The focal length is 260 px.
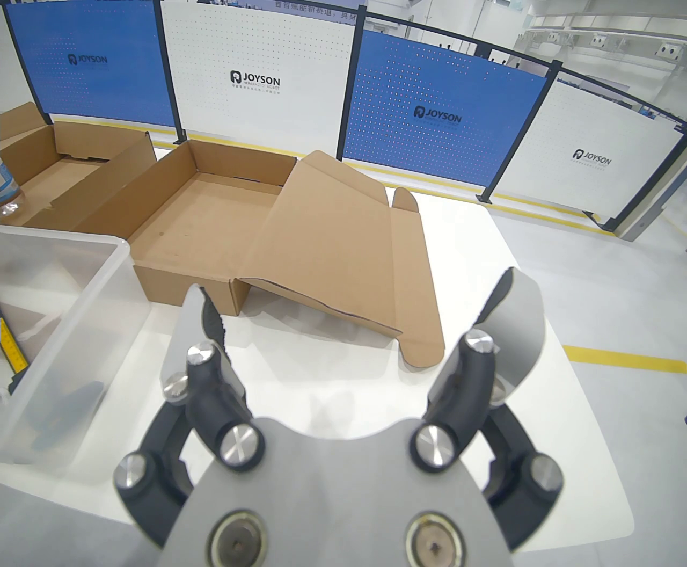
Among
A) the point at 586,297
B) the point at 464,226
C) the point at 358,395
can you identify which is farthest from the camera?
the point at 586,297

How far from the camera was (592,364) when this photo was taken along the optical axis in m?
1.26

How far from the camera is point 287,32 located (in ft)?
5.64

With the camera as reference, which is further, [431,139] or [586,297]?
[431,139]

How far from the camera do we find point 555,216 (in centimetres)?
236.7

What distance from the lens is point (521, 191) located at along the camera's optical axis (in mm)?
2343

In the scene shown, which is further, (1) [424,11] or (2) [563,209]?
(2) [563,209]

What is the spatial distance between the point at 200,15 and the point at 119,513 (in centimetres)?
265.0

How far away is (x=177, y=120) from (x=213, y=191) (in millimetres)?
2437

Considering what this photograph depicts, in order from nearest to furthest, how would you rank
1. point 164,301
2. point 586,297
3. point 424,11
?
point 164,301 < point 586,297 < point 424,11

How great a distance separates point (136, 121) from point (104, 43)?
0.62m

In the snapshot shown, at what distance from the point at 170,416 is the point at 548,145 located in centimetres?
285.5

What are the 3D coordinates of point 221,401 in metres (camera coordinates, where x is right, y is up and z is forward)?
(-0.033, -0.036, 0.070)

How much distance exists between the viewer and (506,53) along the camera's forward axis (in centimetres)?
177.8

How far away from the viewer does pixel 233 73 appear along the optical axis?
192.2cm

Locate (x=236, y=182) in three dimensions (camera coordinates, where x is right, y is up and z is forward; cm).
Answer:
(-21.0, 18.3, 50.8)

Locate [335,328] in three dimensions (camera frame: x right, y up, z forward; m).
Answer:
(-0.007, -0.068, 0.324)

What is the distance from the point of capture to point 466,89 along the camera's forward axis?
1.85 m

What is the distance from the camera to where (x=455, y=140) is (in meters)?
2.13

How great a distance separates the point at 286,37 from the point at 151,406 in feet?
7.76

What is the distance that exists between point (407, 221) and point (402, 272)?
14.2 centimetres

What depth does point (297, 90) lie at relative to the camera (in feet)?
6.48

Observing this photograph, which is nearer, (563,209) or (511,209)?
(511,209)
